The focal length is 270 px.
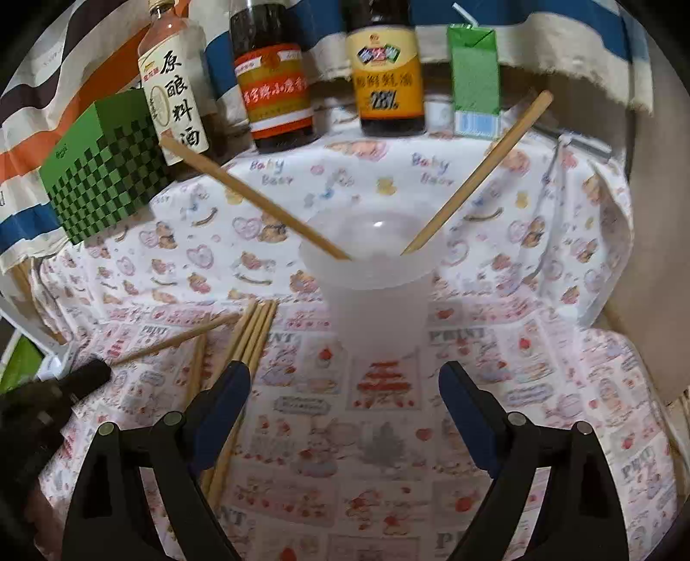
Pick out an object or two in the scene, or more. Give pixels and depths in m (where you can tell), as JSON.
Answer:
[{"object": "green drink carton", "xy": [475, 74]}, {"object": "held chopstick", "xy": [173, 341], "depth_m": 0.256}, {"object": "translucent plastic cup", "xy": [375, 298], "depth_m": 0.149}, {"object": "green checkered box", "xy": [104, 173]}]

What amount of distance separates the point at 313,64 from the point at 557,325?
33.9 centimetres

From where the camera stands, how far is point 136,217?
0.22m

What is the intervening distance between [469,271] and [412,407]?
158mm

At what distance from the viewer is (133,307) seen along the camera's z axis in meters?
0.32

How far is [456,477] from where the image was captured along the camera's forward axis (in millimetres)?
127

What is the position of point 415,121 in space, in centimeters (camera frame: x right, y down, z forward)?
(5.8, -13.9, 18.1)

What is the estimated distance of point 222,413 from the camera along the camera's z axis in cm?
7.9

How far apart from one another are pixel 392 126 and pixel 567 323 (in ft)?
0.78

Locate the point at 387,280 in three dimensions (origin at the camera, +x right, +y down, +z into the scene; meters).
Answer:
(0.023, -0.006, 0.141)

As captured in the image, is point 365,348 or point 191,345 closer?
point 365,348

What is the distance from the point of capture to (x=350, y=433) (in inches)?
6.46

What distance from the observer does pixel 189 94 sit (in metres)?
0.16

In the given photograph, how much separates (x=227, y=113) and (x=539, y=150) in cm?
30.8

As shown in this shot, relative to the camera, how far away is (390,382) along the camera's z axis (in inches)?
7.54

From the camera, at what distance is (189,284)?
286mm

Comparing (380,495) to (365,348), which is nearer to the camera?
(380,495)
